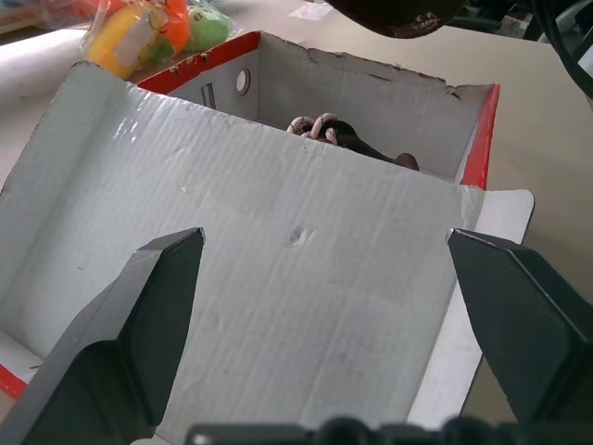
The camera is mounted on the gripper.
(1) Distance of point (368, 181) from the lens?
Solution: Somewhere near 15.1cm.
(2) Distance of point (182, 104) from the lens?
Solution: Somewhere near 16.8cm.
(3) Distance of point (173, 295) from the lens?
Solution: Somewhere near 8.0cm.
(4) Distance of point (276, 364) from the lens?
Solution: Somewhere near 13.3cm.
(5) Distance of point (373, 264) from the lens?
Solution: Somewhere near 14.0cm.
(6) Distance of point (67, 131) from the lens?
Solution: Somewhere near 16.3cm.
